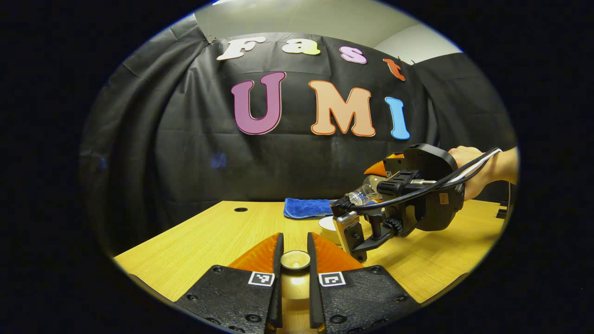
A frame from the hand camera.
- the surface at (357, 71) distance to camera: 24.5in
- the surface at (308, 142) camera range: 24.8in
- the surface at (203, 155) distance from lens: 23.4in
